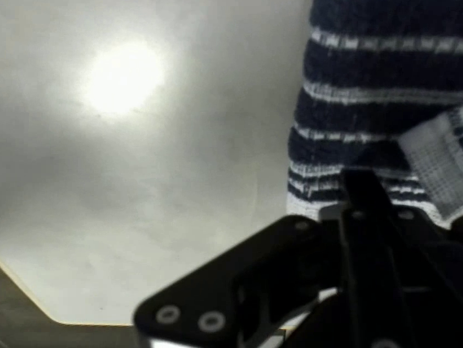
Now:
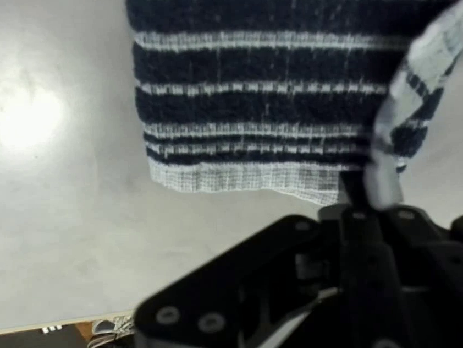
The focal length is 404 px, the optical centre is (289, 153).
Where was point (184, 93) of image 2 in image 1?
[340, 139]
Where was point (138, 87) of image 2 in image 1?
[294, 129]
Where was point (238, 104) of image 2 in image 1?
[391, 153]
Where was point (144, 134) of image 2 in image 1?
[290, 171]
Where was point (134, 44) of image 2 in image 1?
[303, 92]
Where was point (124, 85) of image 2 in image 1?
[275, 120]
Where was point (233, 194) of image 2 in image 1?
hidden
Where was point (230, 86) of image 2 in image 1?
[388, 137]
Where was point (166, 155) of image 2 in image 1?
[310, 193]
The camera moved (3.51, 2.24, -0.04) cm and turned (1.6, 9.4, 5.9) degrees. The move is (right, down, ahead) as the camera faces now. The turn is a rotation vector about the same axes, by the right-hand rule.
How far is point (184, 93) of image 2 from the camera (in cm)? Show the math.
Match in image 1: (340, 139)
Lens distortion: small
Corrected for the turn = (340, 139) rotated by (-1.6, -9.4, -5.9) degrees = (272, 149)
Parallax in x = 272 - 184 = 88 px
Pixels from centre = 272 - 289 = -17 px
Depth = (focal length * move right - pixels from centre * move ahead) / parallax = (404 * 3.51 - (-17) * (-0.04)) / 88 = (1418.04 - 0.68) / 88 = 1417.36 / 88 = 16.1 cm
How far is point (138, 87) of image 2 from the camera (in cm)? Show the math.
Match in image 1: (294, 129)
Lens distortion: small
Corrected for the turn = (294, 129) rotated by (-1.6, -9.4, -5.9) degrees = (225, 143)
Parallax in x = 225 - 138 = 87 px
Pixels from centre = 225 - 289 = -64 px
Depth = (focal length * move right - pixels from centre * move ahead) / parallax = (404 * 3.51 - (-64) * (-0.04)) / 87 = (1418.04 - 2.56) / 87 = 1415.48 / 87 = 16.3 cm
